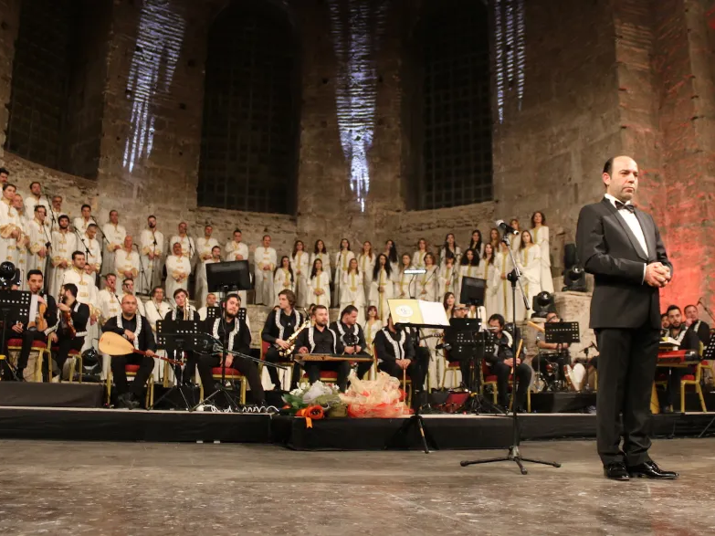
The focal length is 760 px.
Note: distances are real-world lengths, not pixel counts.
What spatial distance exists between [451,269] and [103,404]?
7329mm

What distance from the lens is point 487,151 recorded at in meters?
16.7

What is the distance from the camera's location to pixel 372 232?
16528 millimetres

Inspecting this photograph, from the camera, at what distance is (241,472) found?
3852 millimetres

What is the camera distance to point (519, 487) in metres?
3.27

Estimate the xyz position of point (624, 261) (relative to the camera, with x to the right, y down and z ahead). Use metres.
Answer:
(1.27, -0.03, 3.59)

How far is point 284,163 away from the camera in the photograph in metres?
17.7

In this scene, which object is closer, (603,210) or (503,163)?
(603,210)

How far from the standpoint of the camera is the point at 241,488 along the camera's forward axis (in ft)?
10.2

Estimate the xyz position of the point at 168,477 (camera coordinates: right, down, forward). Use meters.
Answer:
(-0.86, 0.95, 3.49)

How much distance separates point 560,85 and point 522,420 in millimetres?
9835

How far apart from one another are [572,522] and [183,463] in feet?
8.54

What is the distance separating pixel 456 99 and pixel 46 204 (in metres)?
9.24

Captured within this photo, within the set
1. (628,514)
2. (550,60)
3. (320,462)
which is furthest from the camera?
(550,60)

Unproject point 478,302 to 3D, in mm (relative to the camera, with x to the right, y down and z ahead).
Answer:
(1729, 493, 10771)

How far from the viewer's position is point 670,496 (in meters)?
2.90

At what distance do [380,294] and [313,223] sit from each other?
118 inches

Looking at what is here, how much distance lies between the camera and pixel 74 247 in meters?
12.4

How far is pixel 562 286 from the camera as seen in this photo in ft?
43.8

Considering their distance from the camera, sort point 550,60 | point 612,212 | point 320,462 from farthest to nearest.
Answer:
point 550,60 → point 320,462 → point 612,212

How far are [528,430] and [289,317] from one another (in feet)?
12.2

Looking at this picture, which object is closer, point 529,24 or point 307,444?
point 307,444

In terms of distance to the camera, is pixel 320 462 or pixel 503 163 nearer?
pixel 320 462
